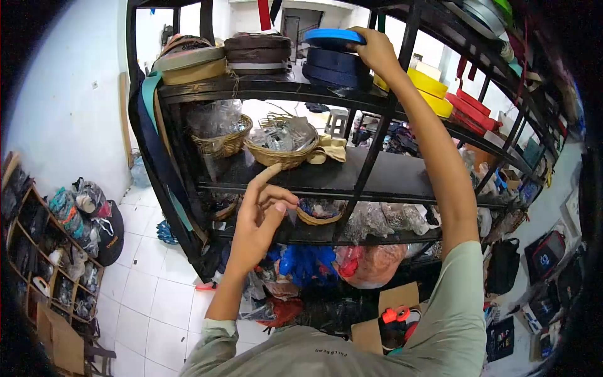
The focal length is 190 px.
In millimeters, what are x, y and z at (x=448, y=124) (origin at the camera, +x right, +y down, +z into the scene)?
(377, -185, 355)

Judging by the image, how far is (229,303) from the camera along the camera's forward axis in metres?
0.291

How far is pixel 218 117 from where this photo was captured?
1.709ft

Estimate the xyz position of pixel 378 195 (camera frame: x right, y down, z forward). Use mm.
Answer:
(235, -7, 548)

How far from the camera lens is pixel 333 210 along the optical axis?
0.688 metres

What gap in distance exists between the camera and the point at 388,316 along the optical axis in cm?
76.8

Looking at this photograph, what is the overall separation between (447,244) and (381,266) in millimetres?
675

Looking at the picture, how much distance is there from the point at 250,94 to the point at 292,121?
0.811 feet

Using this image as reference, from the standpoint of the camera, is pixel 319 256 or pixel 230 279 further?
pixel 319 256

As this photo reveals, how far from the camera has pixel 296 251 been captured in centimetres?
75.7

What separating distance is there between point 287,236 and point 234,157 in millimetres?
367

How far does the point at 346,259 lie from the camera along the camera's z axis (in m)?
0.762

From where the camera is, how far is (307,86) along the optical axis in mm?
322

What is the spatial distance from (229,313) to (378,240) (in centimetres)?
68.8

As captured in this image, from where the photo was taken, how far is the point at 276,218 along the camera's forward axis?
24.5cm

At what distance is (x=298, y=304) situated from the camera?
1.260 meters

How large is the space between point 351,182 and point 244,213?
1.248 feet

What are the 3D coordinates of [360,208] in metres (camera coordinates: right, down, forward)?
(0.223, 0.041, 0.682)

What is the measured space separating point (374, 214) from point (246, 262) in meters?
0.646
